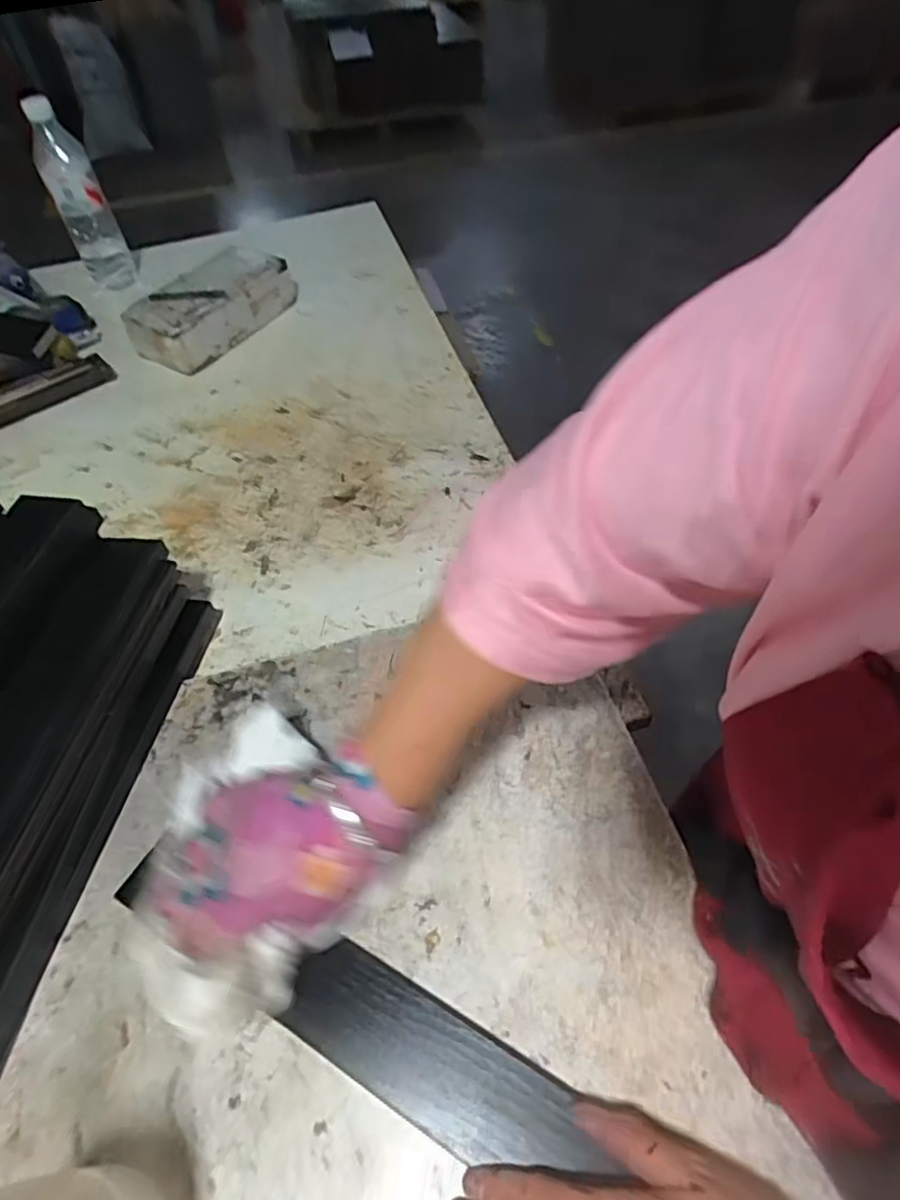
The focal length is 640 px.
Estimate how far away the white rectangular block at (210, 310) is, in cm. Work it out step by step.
Edge pixels: (138, 355), (287, 266)
Actual size ≈ 23.0 cm
Size in pixels = √((287 − 138)² + (355 − 266)²) = 174 px
Depth = focal length × actual size ÷ size in pixels = 640 × 23.0 ÷ 174 = 84.6 cm
